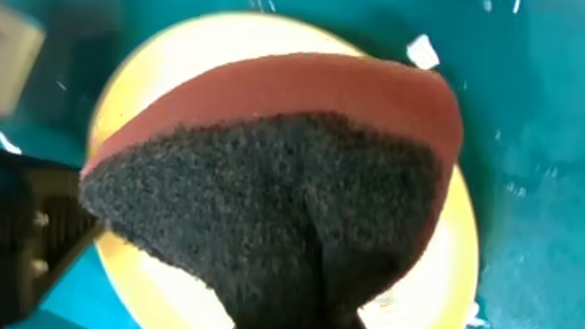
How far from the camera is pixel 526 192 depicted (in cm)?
20.2

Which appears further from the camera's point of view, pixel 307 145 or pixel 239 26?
pixel 239 26

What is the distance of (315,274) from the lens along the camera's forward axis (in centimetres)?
7.2

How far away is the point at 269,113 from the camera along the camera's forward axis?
74mm

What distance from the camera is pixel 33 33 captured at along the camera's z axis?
0.646ft

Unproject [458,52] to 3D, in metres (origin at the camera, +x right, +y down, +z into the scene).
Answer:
(0.063, -0.043, 0.195)

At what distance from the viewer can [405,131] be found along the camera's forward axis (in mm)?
75

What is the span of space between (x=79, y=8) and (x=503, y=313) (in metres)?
0.24

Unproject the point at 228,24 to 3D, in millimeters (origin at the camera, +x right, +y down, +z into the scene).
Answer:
(-27, -59, 217)

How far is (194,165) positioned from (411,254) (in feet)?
0.11

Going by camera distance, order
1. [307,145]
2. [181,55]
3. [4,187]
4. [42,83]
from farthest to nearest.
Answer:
[42,83] > [181,55] > [4,187] > [307,145]

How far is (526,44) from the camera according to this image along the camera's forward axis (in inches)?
7.29

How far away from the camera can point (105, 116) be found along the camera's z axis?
0.851ft

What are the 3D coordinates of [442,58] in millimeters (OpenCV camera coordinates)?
(58, -41, 198)

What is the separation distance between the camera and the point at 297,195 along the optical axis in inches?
2.83

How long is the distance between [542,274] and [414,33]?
0.11 m

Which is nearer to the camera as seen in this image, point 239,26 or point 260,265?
point 260,265

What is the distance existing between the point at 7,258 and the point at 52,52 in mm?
132

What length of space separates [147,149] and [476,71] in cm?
15.2

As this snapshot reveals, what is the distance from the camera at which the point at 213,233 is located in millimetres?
75

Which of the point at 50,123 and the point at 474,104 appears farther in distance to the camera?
the point at 50,123

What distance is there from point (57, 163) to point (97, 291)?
0.369 feet

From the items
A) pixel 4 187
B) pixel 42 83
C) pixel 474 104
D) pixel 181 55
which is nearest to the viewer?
pixel 4 187
